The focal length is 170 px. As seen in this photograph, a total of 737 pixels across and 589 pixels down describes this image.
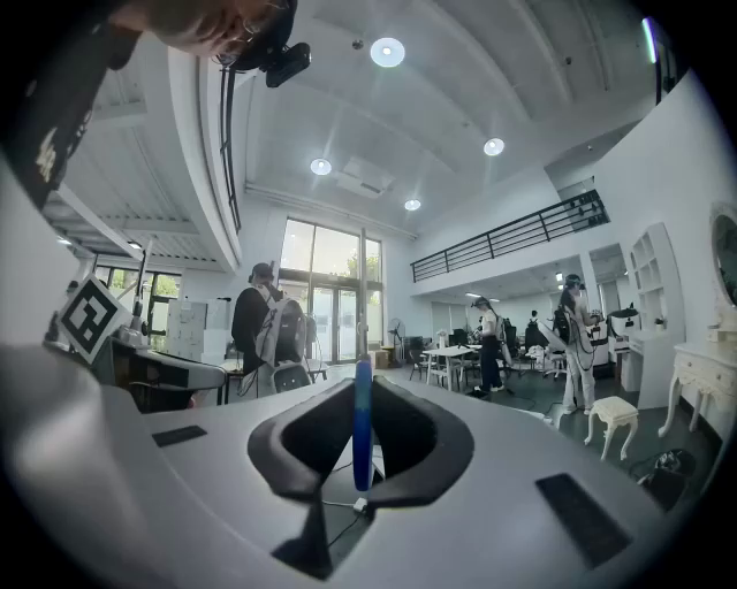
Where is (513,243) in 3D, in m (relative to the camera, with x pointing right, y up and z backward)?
(3.664, 1.163, -3.512)

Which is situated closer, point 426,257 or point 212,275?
point 212,275

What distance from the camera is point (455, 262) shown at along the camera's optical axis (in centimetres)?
504.5

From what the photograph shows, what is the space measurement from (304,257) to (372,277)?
235.2cm

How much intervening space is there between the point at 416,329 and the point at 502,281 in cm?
326.5

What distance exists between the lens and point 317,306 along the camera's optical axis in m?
4.824

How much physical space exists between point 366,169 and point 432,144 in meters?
1.879

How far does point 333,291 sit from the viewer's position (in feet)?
16.932

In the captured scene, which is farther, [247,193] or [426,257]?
[426,257]

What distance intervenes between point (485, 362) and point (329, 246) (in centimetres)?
501.8

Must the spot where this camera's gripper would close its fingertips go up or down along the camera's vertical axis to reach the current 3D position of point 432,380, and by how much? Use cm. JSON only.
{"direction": "down", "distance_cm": 181.9}

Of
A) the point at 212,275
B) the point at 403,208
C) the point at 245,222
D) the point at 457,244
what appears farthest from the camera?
the point at 403,208

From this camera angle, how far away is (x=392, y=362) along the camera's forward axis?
4.935 metres

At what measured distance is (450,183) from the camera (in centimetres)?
465.0

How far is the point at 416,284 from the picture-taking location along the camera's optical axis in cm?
615.4

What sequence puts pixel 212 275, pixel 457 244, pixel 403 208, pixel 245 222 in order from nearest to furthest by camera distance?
pixel 212 275
pixel 245 222
pixel 457 244
pixel 403 208

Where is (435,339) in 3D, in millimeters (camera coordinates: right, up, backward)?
(2727, -2001, -6444)

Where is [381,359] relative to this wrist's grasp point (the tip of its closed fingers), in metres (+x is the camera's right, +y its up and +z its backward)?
(0.415, -1.892, -4.485)

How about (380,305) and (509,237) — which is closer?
(509,237)

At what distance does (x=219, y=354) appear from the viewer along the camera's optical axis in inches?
114.67

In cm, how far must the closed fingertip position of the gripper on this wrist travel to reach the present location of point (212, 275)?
483.2

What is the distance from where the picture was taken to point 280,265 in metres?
4.430

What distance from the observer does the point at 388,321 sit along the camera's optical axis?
18.324 feet

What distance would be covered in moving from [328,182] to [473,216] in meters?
4.430

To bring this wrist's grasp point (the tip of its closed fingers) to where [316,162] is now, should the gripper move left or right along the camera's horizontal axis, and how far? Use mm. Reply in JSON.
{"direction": "left", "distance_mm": 1191}

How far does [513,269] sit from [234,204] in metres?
6.396

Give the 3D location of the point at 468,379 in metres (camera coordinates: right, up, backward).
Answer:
(2.056, -1.826, -3.001)
